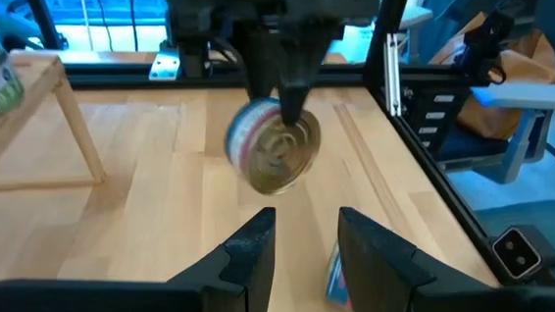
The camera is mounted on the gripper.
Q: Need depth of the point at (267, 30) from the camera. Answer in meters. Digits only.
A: 0.272
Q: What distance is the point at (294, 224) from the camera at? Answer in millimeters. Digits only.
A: 384
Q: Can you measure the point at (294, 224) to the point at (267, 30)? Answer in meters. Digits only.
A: 0.221
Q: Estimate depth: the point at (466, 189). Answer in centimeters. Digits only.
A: 121.0
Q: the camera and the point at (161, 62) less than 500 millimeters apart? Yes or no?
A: No
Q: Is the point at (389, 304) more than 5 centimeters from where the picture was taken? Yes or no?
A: Yes
